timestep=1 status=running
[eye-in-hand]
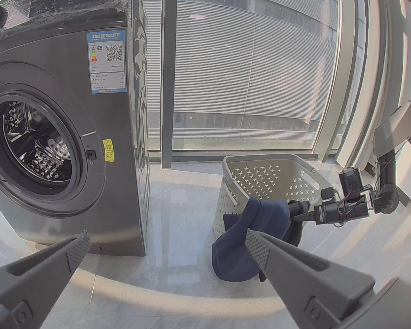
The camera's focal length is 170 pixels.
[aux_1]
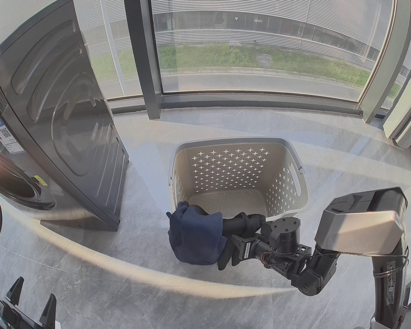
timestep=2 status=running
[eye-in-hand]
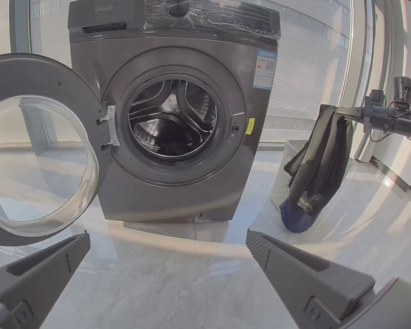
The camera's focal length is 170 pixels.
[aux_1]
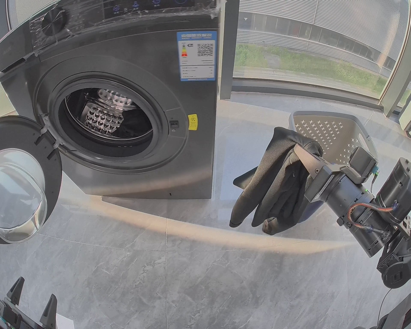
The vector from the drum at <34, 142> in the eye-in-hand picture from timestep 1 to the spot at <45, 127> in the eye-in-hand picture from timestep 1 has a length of 4 inches.
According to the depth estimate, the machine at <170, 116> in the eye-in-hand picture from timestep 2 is 29 inches from the camera.
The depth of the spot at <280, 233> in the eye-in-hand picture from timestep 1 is 18 inches.
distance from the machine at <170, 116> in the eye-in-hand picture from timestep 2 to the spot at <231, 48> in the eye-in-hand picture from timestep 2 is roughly 17 inches
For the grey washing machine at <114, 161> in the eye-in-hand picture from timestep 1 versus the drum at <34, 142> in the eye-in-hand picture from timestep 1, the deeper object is the drum.
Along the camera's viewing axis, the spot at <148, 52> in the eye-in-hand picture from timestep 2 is 14 inches out.
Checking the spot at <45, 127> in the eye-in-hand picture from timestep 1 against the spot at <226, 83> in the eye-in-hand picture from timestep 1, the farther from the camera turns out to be the spot at <226, 83> in the eye-in-hand picture from timestep 1.
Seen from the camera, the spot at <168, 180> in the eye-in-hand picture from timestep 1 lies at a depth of 40 inches.
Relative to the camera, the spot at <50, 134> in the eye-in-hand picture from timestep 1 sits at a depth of 20 inches.
